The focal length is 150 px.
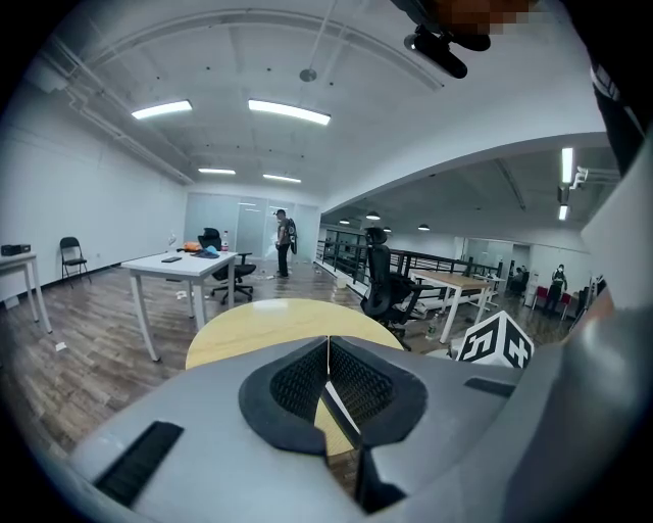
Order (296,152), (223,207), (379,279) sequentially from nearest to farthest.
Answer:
1. (379,279)
2. (296,152)
3. (223,207)

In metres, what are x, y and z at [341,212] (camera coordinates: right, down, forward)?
(0.589, -1.917, 5.958)

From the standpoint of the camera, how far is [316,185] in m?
5.909

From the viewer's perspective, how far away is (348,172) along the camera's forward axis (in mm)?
3955

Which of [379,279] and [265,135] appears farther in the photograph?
[265,135]

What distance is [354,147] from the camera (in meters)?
3.618

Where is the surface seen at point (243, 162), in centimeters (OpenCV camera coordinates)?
(-311.7, -369.0, 480.8)

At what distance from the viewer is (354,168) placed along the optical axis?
3.610 m

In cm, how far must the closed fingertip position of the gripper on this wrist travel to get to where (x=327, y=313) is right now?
53.8

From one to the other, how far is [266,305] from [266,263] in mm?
4877

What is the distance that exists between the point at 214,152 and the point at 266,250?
4.032 meters

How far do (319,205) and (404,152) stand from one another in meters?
4.415

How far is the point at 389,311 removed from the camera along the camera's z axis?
4.260 ft

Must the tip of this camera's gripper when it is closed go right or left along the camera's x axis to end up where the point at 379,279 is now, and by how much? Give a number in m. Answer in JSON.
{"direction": "right", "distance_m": 0.495}

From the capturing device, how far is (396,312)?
128.3 centimetres

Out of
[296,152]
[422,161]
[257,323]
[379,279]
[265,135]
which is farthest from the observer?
[296,152]

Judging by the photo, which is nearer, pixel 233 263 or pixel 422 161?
pixel 233 263

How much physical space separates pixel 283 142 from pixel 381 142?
9.218 ft

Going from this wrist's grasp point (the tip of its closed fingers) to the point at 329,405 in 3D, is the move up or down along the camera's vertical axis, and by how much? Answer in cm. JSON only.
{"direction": "down", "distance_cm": 20.3}

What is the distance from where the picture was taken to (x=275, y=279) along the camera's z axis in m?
3.440

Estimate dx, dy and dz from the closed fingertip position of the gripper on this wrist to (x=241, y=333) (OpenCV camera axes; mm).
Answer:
(-258, 160, 286)

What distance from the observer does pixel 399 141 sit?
6.846 feet

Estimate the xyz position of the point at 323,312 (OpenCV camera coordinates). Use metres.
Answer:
(-0.011, 0.213, 0.625)

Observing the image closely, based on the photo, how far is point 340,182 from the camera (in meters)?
4.478

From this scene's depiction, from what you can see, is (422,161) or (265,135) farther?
(265,135)

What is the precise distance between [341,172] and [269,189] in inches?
112.42

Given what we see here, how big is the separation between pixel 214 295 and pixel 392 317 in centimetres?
244.2
